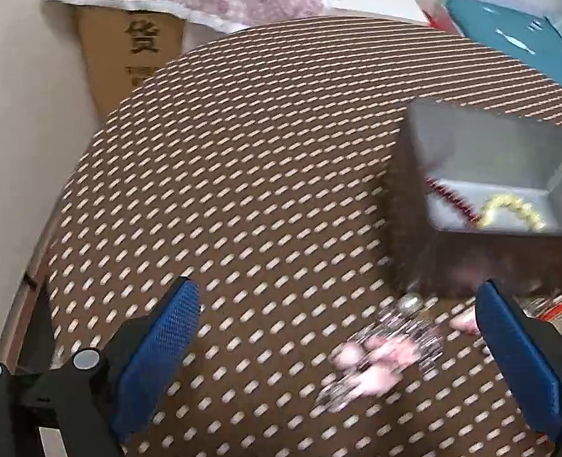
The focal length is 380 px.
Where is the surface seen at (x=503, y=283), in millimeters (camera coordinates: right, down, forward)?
(120, 34, 182)

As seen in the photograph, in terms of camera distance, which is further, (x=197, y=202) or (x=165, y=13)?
(x=165, y=13)

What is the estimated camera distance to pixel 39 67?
77.9 cm

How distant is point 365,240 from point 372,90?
0.164 meters

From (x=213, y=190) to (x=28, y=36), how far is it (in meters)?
0.862

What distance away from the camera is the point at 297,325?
0.191 meters

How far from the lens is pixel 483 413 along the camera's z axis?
15.9cm

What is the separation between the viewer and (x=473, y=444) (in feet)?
0.489

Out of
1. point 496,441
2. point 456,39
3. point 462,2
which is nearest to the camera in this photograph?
point 496,441

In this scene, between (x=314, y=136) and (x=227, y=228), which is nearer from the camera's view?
(x=227, y=228)

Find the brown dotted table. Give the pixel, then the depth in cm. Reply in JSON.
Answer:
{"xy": [238, 176], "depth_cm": 24.9}

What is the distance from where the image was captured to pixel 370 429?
158 mm

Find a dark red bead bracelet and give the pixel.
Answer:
(451, 198)

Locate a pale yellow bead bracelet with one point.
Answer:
[515, 207]

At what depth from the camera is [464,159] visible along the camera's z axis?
0.759 ft

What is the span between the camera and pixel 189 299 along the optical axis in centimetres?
11.3

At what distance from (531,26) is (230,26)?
4.205ft

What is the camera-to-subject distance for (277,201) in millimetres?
238

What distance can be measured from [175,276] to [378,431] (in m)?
0.132

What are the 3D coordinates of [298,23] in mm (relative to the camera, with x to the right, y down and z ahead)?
(15, -237, 394)
